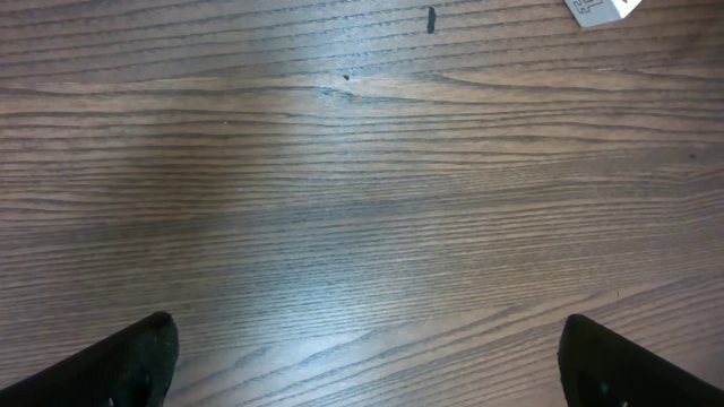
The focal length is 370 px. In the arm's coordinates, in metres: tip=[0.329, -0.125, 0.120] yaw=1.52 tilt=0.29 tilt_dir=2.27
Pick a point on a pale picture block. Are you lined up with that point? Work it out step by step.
Pale picture block: pixel (589, 17)
Going straight down, the gripper lands at: (315, 206)
Error right in the image ≈ 0.156 m
Error up in the image ≈ 0.108 m
Image right, in the arm's axes = (cos(yaw), sin(yaw)) = (cos(1.52), sin(1.52)) = (0.051, 0.999)
Image up, in the arm's axes = (-sin(yaw), cos(yaw)) = (-0.999, 0.051)
Move = error right · image right + error up · image up = 0.156 · (0.051, 0.999) + 0.108 · (-0.999, 0.051) = (-0.100, 0.161) m
Goal = tip + move = (0.329, -0.125) + (-0.100, 0.161) = (0.229, 0.036) m
Distance to move = √((-0.100)² + 0.161²) = 0.190 m
Lined up (within 0.02 m)? 0.190 ≥ 0.02, so no
